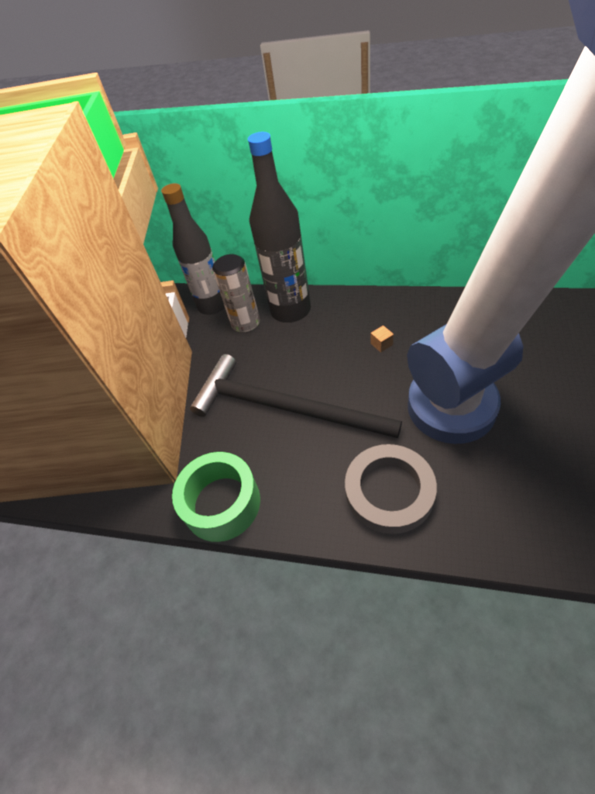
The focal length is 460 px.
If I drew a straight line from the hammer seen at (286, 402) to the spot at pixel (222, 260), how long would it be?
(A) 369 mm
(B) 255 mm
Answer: (B)
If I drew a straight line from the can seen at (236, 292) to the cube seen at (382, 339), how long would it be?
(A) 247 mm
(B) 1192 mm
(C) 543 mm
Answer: (A)
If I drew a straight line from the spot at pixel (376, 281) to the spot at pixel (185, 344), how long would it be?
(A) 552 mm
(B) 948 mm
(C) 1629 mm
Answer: (A)
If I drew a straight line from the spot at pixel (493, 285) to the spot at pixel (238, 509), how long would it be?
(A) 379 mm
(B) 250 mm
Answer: (A)
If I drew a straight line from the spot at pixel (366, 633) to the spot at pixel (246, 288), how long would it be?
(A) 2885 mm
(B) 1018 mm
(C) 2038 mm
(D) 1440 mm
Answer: (B)
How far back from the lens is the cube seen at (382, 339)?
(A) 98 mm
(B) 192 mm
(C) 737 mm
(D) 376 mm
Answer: (C)
